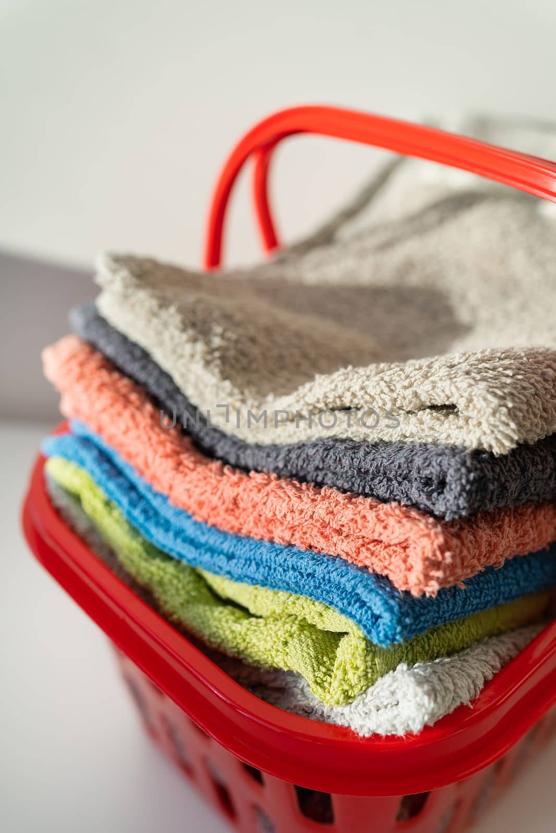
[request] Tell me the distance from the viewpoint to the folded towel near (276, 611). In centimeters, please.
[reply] 35.7 centimeters.
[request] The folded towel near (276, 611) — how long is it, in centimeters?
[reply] 18.0 centimeters.
